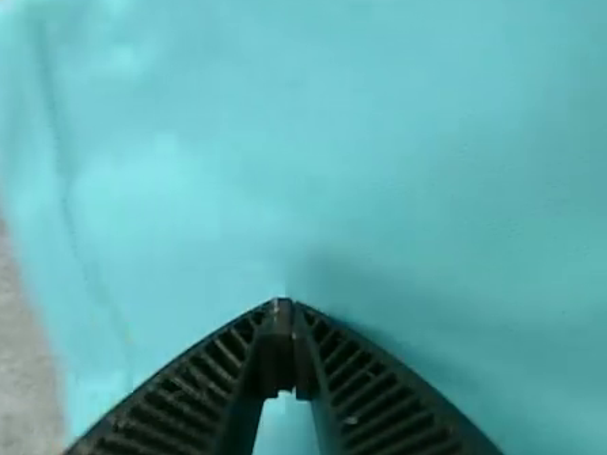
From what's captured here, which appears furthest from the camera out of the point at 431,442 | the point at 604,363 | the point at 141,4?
the point at 141,4

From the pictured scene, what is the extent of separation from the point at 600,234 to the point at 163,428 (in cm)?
8.6

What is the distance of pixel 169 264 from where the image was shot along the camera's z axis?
14.8 cm

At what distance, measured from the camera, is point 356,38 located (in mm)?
135

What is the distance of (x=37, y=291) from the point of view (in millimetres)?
159

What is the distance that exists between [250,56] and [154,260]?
2.10 inches

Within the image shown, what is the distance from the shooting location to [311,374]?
108 mm

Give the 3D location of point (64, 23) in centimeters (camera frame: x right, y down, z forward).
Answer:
(-6.0, -5.2, 15.7)

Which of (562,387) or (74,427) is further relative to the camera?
(74,427)

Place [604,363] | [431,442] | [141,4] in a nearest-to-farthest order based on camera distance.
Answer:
[431,442] → [604,363] → [141,4]

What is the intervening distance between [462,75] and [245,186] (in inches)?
2.11

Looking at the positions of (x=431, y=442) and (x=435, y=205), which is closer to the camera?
(x=431, y=442)

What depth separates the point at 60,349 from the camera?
15.7 cm

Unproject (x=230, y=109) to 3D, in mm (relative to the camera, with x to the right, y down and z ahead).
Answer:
(-17, -28, 144)

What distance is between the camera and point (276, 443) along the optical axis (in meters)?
0.137

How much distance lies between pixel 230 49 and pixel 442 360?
8.4 cm

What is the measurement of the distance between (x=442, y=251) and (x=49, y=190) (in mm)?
99

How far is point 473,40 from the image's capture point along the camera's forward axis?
12.6 cm

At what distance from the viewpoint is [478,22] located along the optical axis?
0.126 meters

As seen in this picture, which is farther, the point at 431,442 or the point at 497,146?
the point at 497,146

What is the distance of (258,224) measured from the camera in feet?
0.463

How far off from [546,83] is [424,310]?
5.1cm

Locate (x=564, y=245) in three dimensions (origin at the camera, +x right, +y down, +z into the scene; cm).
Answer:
(5.0, 0.3, 11.9)
